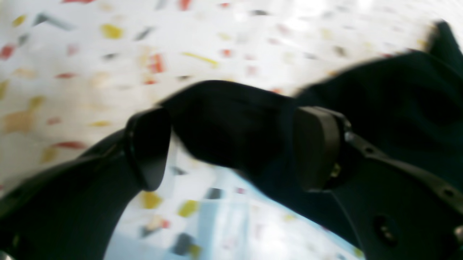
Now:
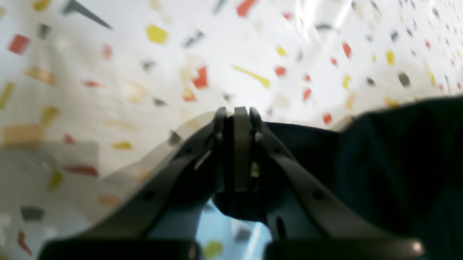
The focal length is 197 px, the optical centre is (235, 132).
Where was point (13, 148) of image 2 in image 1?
[10, 132]
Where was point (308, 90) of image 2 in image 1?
[254, 67]
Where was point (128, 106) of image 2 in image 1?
[98, 91]
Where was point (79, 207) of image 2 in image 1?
hidden
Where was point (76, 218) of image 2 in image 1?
hidden
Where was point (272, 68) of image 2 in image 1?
[218, 51]
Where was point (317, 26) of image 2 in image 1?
[254, 13]
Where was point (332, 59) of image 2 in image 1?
[272, 39]
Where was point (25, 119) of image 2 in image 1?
[17, 109]
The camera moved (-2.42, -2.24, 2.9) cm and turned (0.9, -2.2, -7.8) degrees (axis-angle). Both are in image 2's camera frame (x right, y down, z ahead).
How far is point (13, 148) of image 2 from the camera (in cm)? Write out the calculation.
Same point in image 1: (10, 132)
Lens distortion: too large to triangulate
Depth by eye ≈ 8.5 cm
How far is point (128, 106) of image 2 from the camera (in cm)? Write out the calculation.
Same point in image 1: (98, 91)
Lens distortion: small
Without the rotation = (98, 91) rotated by (-0.9, 2.2, 7.8) degrees = (116, 78)
Shift in y = 78 - 106 = -28 px
Pixels from centre = 78 - 132 = -54 px
Depth = (focal length · move down - pixels from centre · move ahead) / shift = (197 · (-2.24) - (-54) · 2.9) / (-28) = (-441.28 - (-156.6)) / (-28) = -284.68 / (-28) = 10.2 cm
